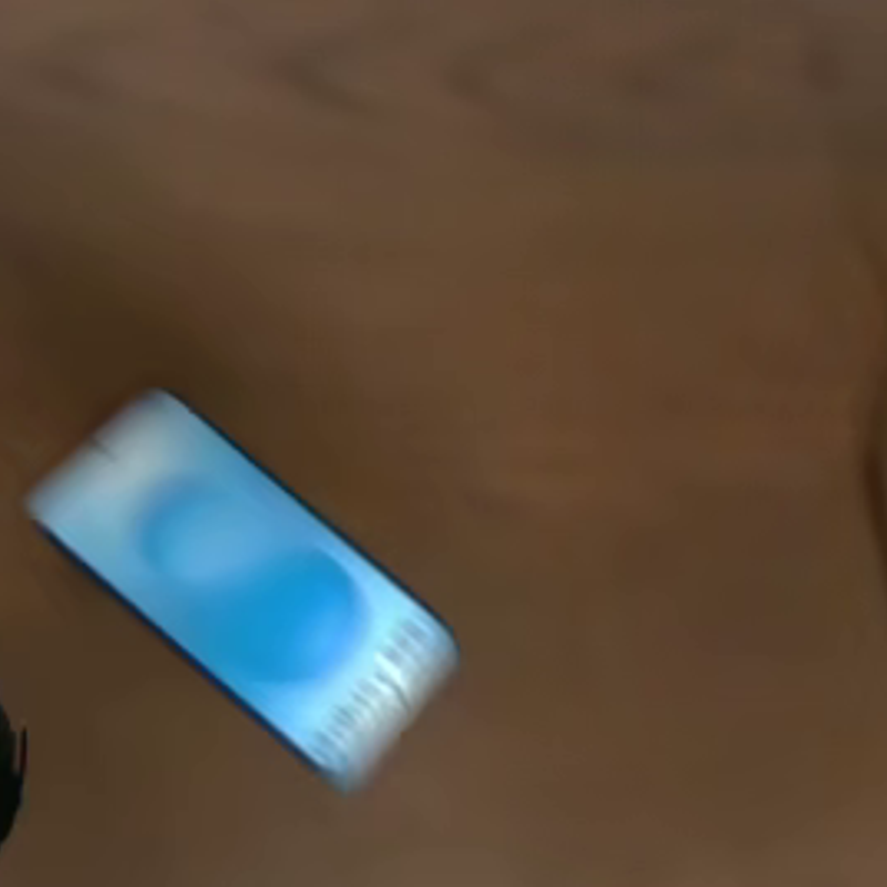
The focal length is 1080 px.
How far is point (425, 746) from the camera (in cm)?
41.9
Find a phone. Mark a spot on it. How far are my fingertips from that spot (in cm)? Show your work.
Where the fingertips would meet: pixel (502, 756), depth ≈ 9.5 cm
Phone: pixel (186, 527), depth ≈ 42.1 cm
Ahead = object depth − fingertip depth = 42.1 − 9.5 = 32.6 cm
Right of the fingertips ≈ -12.7 cm
Down from the fingertips ≈ 2.6 cm
Distance = √(ahead² + right² + down²) = √(32.6² + (-12.7)² + 2.6²) = 35.1 cm
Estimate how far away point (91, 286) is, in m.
0.459
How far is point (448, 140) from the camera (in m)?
0.556
